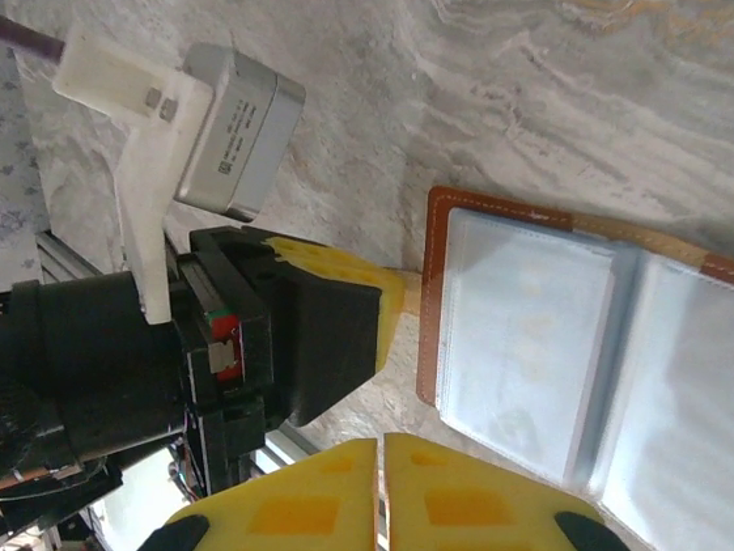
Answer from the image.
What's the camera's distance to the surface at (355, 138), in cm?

It's roughly 22.8 centimeters from the lens.

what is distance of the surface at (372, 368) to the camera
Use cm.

The surface at (372, 368) sits about 19.7 centimeters away.

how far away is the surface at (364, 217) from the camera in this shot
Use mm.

The surface at (364, 217) sits about 239 millimeters away.

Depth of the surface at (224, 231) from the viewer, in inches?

7.4 inches or so.

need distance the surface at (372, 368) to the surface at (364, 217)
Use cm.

My estimate is 7.5 centimeters.

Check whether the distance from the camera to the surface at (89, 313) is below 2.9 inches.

no

